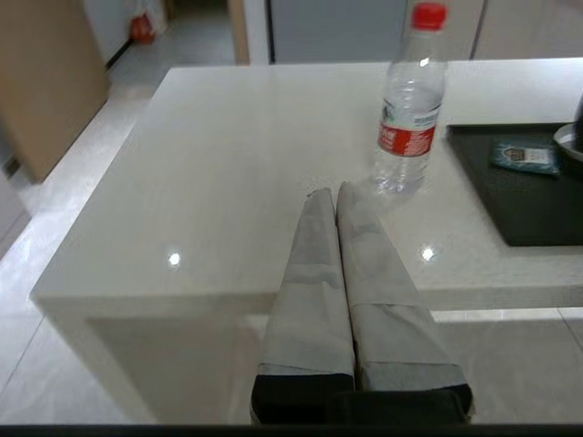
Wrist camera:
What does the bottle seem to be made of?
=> Clear plastic
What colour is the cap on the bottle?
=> Red
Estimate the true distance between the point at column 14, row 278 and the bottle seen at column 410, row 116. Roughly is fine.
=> approx. 170 cm
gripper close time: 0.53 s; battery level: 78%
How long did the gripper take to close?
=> The gripper took 0.53 s to close.
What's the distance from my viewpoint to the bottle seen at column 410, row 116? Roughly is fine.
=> approx. 42 cm
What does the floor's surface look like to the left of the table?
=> It is a pale, shiny floor with thin lines between large tiles.
